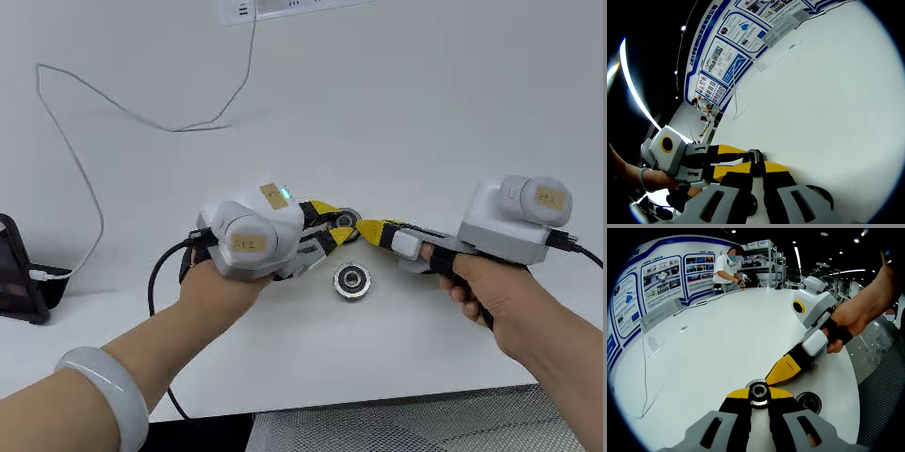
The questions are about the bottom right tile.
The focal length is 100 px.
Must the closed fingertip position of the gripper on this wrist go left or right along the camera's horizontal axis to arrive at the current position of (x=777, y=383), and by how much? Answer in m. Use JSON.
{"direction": "right", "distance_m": 0.027}

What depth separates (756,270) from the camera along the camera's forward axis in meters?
2.17

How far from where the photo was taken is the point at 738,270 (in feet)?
6.62

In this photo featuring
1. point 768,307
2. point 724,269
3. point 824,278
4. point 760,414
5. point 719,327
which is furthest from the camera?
point 824,278

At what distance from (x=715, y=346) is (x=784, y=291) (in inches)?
42.57

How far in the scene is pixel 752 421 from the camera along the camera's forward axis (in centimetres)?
10.1

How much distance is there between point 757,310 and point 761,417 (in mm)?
416

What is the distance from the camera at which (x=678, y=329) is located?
1.136ft

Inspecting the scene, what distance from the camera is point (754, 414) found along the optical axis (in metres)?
0.11

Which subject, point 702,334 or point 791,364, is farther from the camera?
point 702,334

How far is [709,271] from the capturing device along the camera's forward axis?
179.0cm

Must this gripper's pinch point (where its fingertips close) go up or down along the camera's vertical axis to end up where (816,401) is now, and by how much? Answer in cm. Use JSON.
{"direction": "down", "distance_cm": 1.8}

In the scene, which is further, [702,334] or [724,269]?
[724,269]

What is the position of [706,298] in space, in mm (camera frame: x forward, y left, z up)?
(2065, 1333, 1126)

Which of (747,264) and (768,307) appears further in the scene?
(747,264)

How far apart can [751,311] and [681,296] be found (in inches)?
80.34

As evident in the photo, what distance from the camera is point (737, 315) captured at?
15.65 inches

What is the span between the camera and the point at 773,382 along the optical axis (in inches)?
4.90

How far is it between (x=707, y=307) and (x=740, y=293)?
49.6 centimetres

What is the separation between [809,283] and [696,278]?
247.7 cm

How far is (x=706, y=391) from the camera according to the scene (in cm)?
13.4

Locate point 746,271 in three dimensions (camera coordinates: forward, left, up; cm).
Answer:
(218.8, 33.1, 192.6)

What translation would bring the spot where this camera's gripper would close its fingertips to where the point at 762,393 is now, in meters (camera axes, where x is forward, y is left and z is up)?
(0.004, -0.001, -0.009)

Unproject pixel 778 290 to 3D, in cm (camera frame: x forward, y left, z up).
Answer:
(116.4, -26.6, 70.3)

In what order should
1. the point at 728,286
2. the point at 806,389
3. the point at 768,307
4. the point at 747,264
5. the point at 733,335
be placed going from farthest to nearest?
the point at 747,264
the point at 728,286
the point at 768,307
the point at 733,335
the point at 806,389

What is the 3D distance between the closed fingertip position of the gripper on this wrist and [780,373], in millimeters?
32

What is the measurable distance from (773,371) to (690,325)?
416 millimetres
